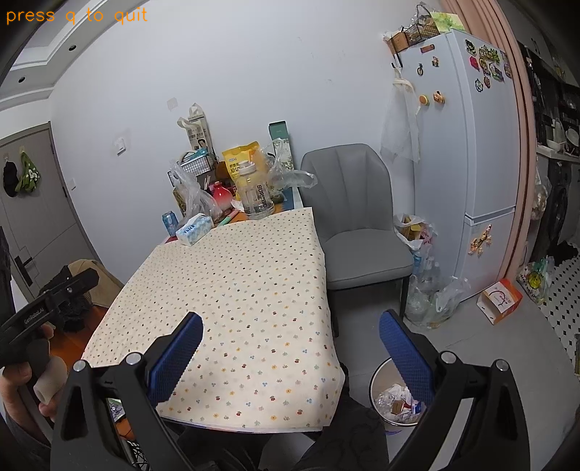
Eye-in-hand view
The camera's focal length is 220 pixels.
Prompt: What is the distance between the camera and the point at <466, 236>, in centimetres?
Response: 83.1 cm

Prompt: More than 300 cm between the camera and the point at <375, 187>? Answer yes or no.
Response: no

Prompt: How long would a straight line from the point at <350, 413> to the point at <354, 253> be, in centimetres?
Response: 75.0 cm

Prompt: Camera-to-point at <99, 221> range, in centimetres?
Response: 134.6 cm

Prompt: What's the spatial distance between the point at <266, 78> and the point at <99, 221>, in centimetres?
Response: 168.0 cm

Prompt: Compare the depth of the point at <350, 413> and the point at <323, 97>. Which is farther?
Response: the point at <323, 97>

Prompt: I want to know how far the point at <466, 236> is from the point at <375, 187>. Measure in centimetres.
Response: 54.2 cm

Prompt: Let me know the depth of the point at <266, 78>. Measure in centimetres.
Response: 94.4 cm

